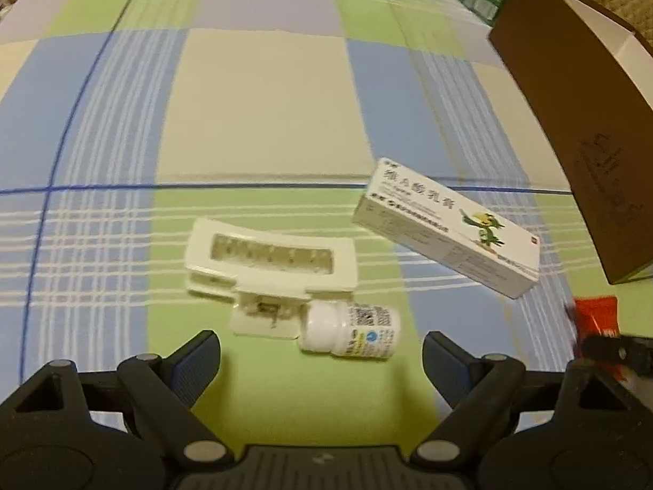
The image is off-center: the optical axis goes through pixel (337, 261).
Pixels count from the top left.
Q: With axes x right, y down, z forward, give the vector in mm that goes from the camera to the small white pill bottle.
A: (12, 41, 186)
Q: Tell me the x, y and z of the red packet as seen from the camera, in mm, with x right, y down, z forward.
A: (197, 51, 239)
